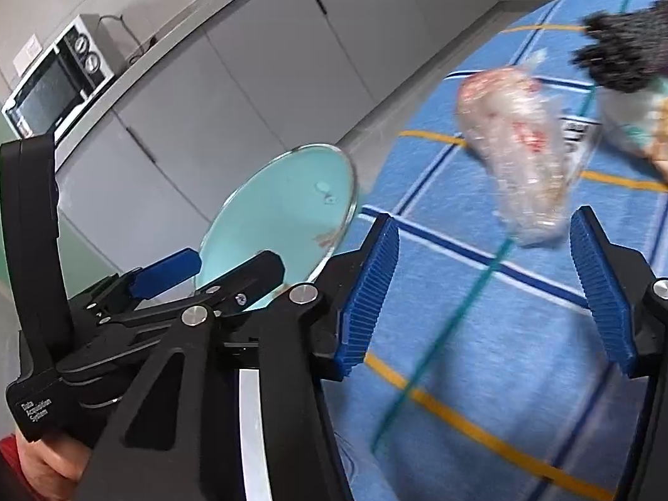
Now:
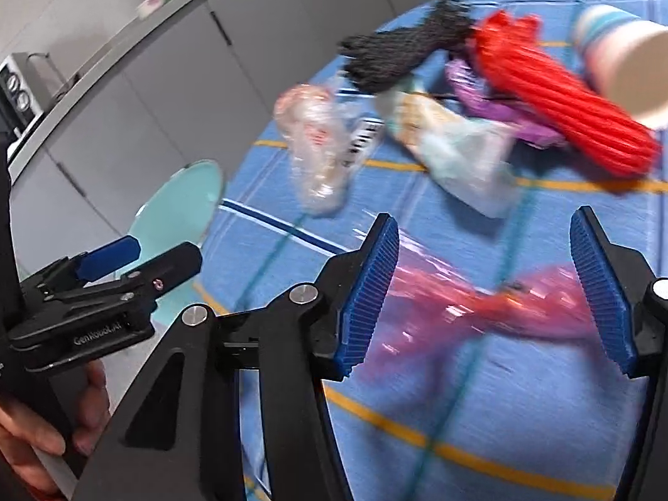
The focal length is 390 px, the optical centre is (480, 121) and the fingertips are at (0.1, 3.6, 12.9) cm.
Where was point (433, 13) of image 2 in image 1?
out of view
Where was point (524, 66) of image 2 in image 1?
out of view
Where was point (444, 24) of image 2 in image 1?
out of view
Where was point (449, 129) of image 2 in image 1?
out of view
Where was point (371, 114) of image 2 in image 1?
[572, 111]
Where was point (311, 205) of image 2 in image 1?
[523, 230]
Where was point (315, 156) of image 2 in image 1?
[532, 166]
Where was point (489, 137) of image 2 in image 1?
out of view
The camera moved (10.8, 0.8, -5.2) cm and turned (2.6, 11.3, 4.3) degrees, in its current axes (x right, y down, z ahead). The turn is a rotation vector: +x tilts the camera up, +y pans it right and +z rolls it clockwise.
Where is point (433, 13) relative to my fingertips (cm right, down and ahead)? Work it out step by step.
Match in image 1: out of view, so can't triangulate
Depth ≈ 30.9 cm
Right of the camera ≈ -3.8 cm
Down from the camera ≈ -8.9 cm
From the fingertips = (right, down, depth) − fingertips = (-3.8, -8.9, 30.9) − (0.1, 3.6, 12.9) = (-3.9, -12.5, 18.0) cm
Between the fingers? no
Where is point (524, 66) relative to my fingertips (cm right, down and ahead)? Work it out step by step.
Match in image 1: out of view, so can't triangulate
Depth ≈ 22.8 cm
Right of the camera = (x − centre x) × depth ÷ focal length = (524 − 480) × 22.8 ÷ 390 = 2.6 cm
Down from the camera = (y − centre y) × depth ÷ focal length = (66 − 121) × 22.8 ÷ 390 = -3.2 cm
From the fingertips = (right, down, depth) − fingertips = (2.6, -3.2, 22.8) − (0.1, 3.6, 12.9) = (2.5, -6.8, 9.9) cm
Between the fingers? no
